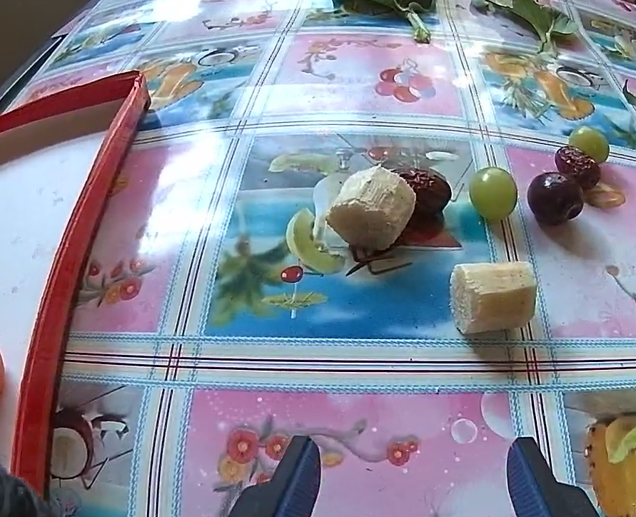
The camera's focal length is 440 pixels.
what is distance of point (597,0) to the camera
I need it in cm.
40.4cm.
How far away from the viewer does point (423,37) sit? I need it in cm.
Approximately 32.7cm.
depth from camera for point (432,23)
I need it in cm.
Somewhere near 35.7cm.
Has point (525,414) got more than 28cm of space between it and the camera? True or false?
False.
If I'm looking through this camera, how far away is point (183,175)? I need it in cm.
It's 23.9cm away.
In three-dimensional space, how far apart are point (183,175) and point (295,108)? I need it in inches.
~3.2in
